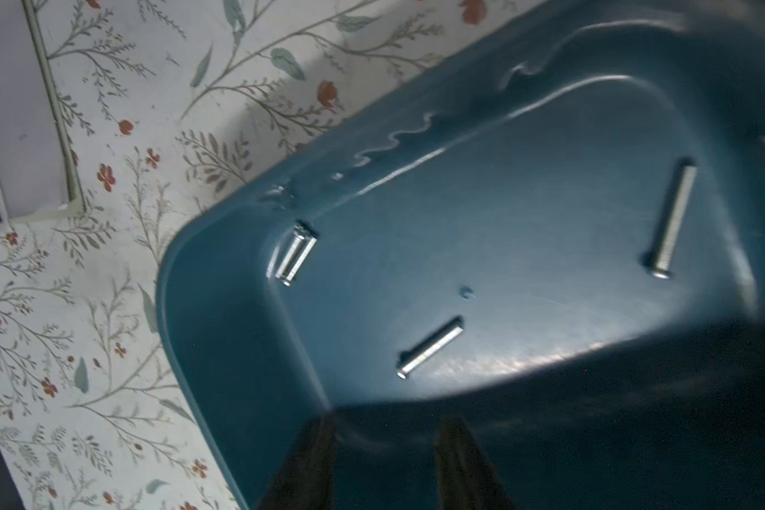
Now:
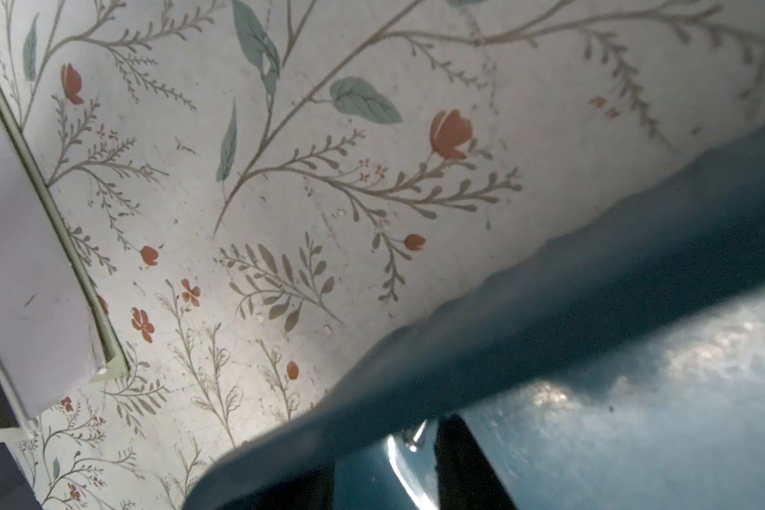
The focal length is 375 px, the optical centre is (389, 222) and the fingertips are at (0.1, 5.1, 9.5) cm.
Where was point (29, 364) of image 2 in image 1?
[16, 181]
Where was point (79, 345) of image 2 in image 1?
[53, 181]
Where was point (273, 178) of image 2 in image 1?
[227, 94]
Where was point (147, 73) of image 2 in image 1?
[156, 5]
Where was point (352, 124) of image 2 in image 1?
[279, 74]
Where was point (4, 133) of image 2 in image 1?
[22, 9]
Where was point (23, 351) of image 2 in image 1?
[14, 169]
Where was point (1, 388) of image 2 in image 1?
out of view
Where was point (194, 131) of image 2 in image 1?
[181, 51]
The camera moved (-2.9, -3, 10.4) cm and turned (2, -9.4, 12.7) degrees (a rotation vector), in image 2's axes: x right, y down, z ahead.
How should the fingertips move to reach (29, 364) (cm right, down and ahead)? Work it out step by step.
In image 1: (16, 181)
Lens distortion: small, but non-square pixels can throw off triangulation
Estimated depth ≈ 17.3 cm
Right of the camera ≈ -16.6 cm
Down from the camera ≈ 6.2 cm
Offset = (right, down, depth) - fingertips = (-16.6, 6.2, 17.3) - (0.1, 5.1, 9.5) = (-16.7, 1.1, 7.8) cm
Would closing now pinch that exact spot? no
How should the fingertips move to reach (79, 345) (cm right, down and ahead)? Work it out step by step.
In image 1: (53, 181)
Lens distortion: small, but non-square pixels can throw off triangulation
Estimated depth ≈ 19.2 cm
Right of the camera ≈ -15.9 cm
Down from the camera ≈ 5.9 cm
Offset = (right, down, depth) - fingertips = (-15.9, 5.9, 19.2) - (0.1, 5.1, 9.5) = (-16.0, 0.8, 9.7) cm
Would closing now pinch that exact spot? no
